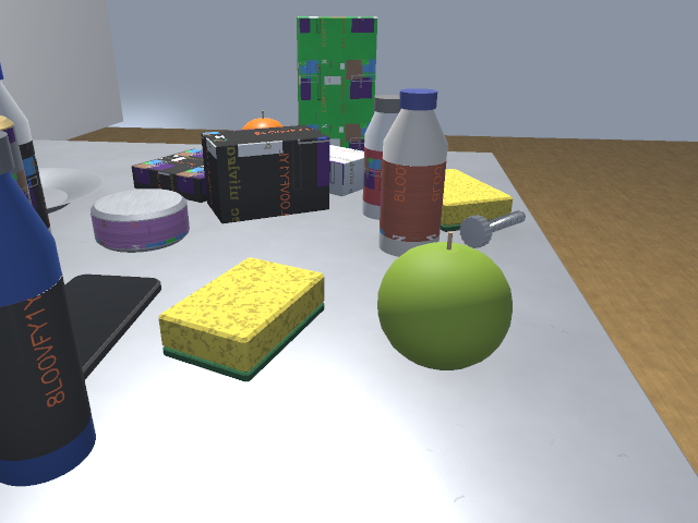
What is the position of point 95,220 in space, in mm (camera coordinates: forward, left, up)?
(483, 222, 36)

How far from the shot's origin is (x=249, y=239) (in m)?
0.521

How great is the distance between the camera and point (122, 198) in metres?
0.513

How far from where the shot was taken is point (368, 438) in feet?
0.925

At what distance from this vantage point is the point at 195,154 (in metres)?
0.705

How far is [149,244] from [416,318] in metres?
0.281

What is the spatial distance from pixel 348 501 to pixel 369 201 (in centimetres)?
36.8

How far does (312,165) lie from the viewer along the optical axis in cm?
57.3

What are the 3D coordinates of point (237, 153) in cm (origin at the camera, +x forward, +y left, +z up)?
(53.5, 10.7, 10.4)

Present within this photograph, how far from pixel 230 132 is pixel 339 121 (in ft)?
0.664

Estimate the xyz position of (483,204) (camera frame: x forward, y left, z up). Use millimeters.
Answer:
(547, -129, 55)

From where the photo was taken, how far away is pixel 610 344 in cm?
36.8

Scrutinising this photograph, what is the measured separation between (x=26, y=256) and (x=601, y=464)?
0.269 metres

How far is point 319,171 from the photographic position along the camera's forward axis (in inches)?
22.79

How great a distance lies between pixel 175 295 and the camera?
416 mm

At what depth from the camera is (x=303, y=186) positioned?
0.578 metres
